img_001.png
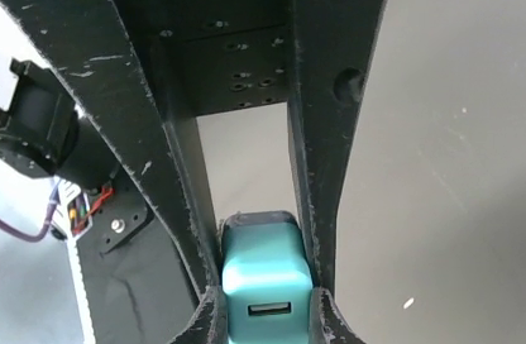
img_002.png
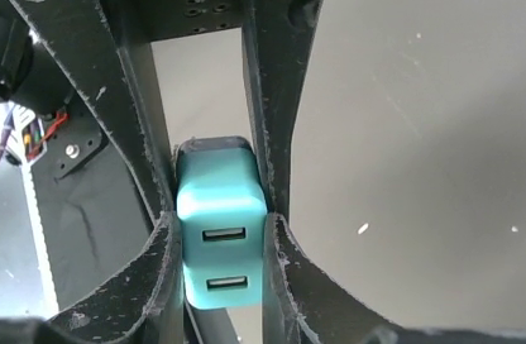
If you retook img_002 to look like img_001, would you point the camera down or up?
Up
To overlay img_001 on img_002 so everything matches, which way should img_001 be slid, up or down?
Up
